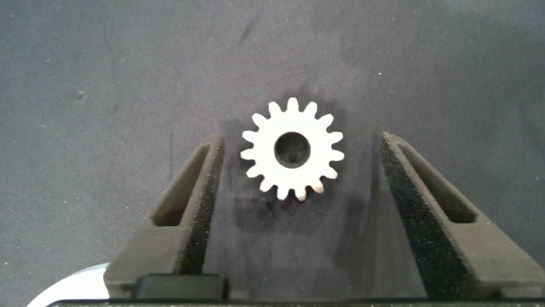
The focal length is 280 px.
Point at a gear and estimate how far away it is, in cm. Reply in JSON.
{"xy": [292, 153], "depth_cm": 13.6}
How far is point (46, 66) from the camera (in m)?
0.14
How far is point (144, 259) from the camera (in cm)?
6.7
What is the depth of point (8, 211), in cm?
14.9
